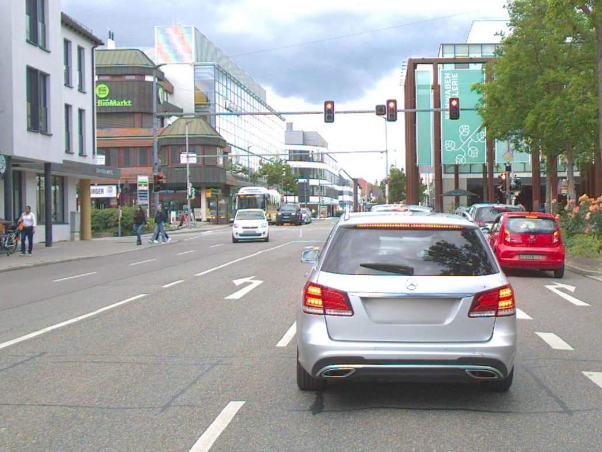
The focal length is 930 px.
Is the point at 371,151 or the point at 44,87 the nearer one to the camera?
the point at 44,87

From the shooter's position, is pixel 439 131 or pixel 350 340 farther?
pixel 439 131

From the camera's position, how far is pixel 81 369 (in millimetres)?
9090

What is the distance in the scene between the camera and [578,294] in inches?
657

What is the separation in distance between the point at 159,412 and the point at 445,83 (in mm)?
70194

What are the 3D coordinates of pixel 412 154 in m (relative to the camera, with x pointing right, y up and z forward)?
(9.04, 5.51, 75.19)

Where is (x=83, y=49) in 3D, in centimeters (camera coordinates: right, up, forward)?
(-1154, 901, 5149)

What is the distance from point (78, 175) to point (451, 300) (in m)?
43.6

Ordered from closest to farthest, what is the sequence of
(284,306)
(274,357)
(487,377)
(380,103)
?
(487,377) < (274,357) < (284,306) < (380,103)

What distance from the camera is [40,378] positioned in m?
8.43

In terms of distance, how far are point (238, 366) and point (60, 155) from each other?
3264 cm

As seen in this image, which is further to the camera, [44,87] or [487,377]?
[44,87]

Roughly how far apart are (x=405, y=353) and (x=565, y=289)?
1210 centimetres

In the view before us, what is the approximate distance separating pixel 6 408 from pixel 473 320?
351 centimetres

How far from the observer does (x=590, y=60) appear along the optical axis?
34.3 m

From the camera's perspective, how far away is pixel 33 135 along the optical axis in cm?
3715

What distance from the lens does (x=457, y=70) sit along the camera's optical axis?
75.0 m

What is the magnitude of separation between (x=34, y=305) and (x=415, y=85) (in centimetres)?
6241

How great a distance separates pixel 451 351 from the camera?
22.5ft

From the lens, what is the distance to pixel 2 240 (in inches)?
1320

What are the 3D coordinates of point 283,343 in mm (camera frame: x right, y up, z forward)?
(-190, -1254, 10611)

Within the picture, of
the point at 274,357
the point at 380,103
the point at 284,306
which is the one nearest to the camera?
the point at 274,357

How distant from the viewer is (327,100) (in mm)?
45604
